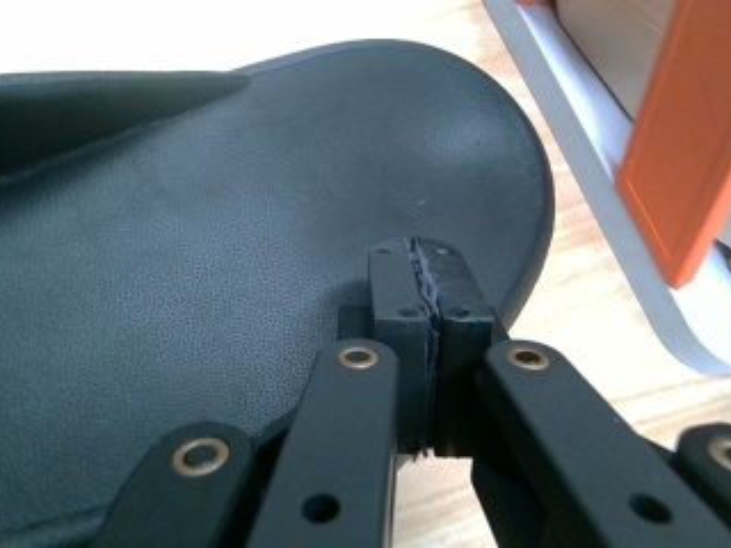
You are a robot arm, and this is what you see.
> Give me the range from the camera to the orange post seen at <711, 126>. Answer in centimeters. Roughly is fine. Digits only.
12
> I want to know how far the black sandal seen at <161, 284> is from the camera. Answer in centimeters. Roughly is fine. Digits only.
11
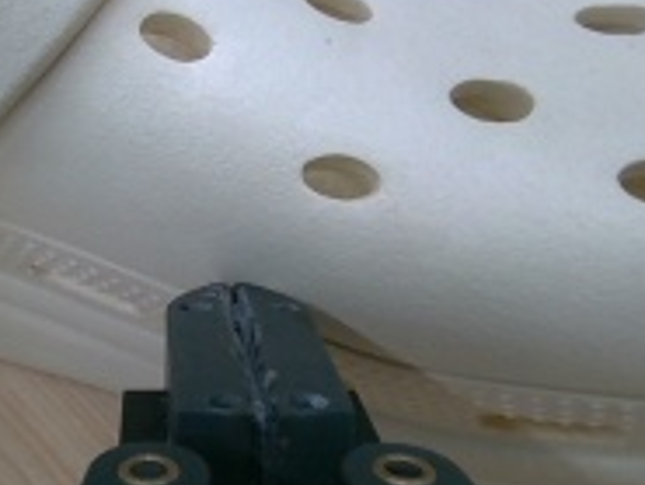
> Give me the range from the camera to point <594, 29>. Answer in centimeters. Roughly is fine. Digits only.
13
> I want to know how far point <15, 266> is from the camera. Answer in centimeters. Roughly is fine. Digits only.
12
